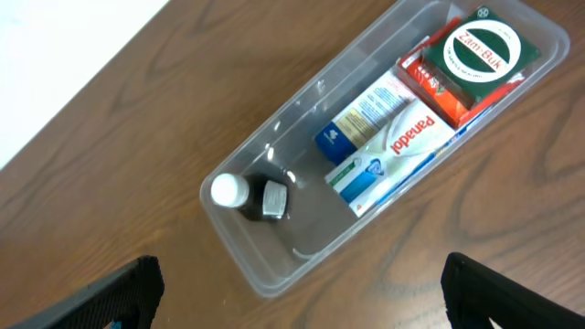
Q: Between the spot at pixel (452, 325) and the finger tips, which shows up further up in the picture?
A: The finger tips.
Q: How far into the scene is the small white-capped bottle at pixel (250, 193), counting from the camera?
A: Roughly 28.9 cm.
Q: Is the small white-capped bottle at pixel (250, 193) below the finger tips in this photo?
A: No.
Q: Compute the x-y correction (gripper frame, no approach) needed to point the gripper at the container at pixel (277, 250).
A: 2.1 cm to the left and 17.9 cm down.
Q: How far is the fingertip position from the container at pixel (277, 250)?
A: Roughly 27.4 cm.
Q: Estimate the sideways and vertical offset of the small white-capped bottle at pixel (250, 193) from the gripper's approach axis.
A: 4.3 cm to the left and 8.0 cm down.
